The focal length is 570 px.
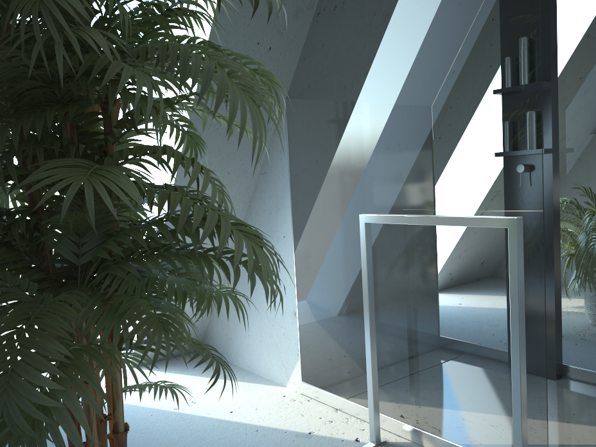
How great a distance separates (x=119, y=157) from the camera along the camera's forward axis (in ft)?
3.84

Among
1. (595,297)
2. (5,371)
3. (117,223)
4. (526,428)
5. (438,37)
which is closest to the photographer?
(5,371)

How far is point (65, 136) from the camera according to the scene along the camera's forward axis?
1.16m

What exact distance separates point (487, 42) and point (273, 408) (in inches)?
67.6

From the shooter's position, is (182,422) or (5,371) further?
(182,422)

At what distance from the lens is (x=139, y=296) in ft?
3.35

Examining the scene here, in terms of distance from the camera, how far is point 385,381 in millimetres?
2204

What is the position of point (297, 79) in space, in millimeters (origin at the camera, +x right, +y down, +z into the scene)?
(-4, -621, 2472)

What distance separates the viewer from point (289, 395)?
8.67 feet

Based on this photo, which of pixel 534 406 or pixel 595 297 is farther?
pixel 595 297

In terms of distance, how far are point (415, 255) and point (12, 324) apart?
1.43 metres

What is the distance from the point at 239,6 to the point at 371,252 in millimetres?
1042

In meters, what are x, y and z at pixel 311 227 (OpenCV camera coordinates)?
(0.06, 0.02, 2.48)

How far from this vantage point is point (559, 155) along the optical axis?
2.59 m

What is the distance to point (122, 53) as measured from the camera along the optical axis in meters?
1.03

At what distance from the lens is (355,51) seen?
217cm

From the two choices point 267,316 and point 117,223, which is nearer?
point 117,223

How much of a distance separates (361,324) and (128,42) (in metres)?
1.46

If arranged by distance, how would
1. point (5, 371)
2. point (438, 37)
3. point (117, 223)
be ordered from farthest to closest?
point (438, 37) > point (117, 223) > point (5, 371)

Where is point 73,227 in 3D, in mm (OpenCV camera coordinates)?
(-422, 8, 1079)

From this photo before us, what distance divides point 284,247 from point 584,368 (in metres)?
1.49

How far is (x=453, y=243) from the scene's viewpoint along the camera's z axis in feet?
6.17

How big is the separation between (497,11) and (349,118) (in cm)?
71
